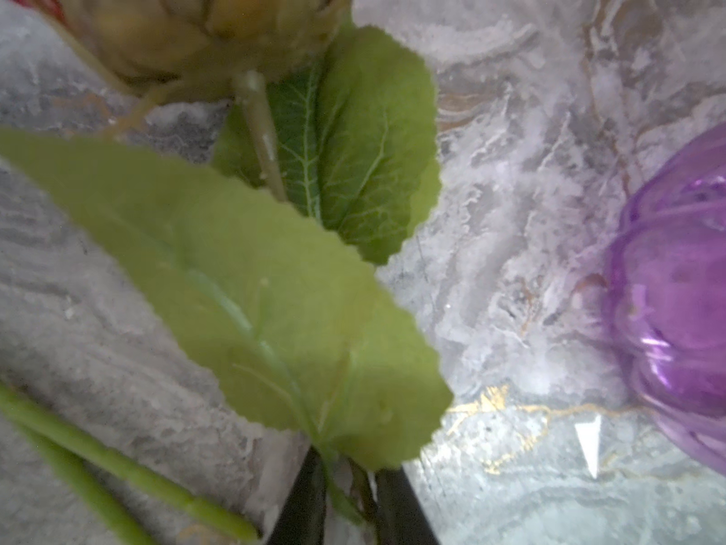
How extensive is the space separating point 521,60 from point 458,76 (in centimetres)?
2.4

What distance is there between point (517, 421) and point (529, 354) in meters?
0.02

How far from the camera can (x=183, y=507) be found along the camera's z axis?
86 millimetres

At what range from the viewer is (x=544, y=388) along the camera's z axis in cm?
10.7

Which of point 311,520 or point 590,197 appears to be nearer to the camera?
point 311,520

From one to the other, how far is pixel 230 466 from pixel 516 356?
10.0 centimetres

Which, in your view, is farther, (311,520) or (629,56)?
(629,56)

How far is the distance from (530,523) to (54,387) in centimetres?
15.9

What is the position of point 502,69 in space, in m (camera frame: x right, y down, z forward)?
(0.048, -0.066, 0.110)

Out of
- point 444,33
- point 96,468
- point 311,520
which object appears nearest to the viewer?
point 311,520

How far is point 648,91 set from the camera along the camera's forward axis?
11.7cm

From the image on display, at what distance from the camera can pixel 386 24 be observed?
0.10 metres

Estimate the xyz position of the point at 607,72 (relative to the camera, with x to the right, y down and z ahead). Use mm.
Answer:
(87, -67, 115)

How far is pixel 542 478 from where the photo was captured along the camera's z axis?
10.6cm

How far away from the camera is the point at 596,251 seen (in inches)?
4.41

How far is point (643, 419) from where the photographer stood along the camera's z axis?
0.367 ft

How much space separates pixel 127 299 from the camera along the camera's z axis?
3.58 inches

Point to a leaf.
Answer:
(229, 291)
